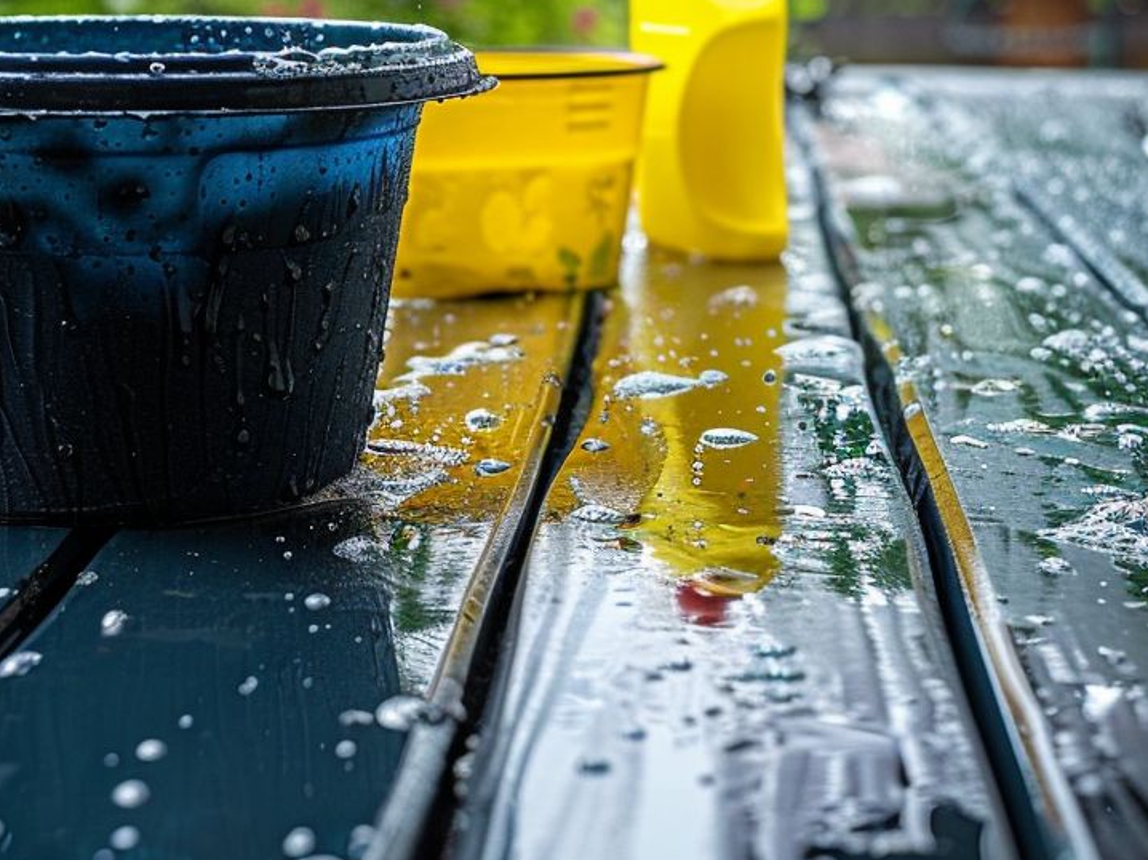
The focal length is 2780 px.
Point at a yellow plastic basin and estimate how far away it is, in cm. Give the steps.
Pixel: (525, 176)
Edges: (421, 296), (630, 53)
Apparent span = sqrt((630 - 421)^2 + (296 - 53)^2) = 321 px
Actual span: about 14.6 cm
Distance = focal length * actual span / apparent span = 2780 * 14.6 / 321 = 126.4 cm
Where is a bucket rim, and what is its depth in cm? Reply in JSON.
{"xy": [104, 67], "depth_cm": 89.9}
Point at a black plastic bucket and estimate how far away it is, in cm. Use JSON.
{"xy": [111, 246], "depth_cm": 92.2}
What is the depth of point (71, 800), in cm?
76.2
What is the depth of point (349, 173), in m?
0.959
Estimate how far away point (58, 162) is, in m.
0.911
